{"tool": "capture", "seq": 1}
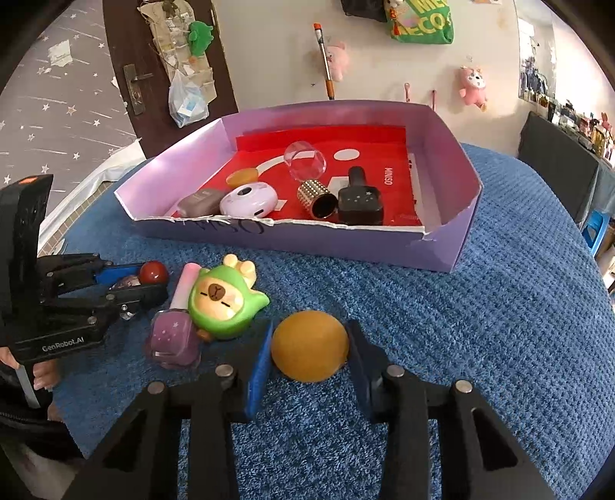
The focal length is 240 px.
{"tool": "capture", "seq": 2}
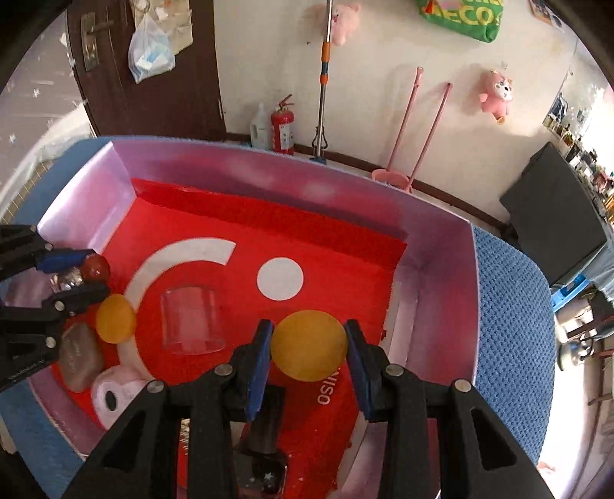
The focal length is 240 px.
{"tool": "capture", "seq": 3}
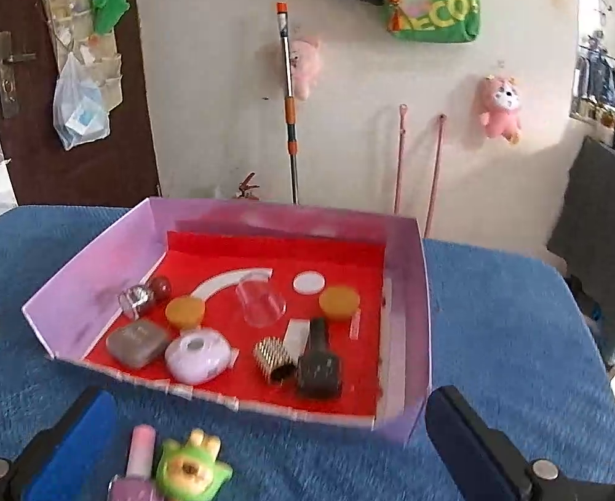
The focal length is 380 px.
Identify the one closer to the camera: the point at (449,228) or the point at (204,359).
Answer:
point at (204,359)
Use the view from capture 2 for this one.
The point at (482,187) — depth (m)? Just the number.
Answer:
1.042
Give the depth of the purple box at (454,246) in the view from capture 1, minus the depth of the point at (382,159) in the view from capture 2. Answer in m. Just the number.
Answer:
-1.075
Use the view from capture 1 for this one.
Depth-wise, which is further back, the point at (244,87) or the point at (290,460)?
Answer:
point at (244,87)
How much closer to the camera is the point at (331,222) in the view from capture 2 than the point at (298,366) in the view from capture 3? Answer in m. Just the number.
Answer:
0.119
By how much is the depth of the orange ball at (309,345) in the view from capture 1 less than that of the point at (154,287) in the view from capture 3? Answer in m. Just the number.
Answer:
0.251
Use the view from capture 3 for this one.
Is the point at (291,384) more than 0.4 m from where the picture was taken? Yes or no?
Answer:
no
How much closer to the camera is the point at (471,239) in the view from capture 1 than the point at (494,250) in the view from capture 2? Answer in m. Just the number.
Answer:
0.045
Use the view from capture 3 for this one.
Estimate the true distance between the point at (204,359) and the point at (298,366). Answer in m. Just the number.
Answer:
0.072
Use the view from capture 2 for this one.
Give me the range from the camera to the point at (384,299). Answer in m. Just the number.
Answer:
0.158
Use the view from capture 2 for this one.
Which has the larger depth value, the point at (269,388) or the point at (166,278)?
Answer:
point at (166,278)
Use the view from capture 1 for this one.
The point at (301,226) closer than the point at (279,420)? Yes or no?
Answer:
no
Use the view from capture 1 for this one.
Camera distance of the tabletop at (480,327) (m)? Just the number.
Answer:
0.110
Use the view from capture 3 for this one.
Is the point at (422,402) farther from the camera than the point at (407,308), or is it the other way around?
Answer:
point at (407,308)
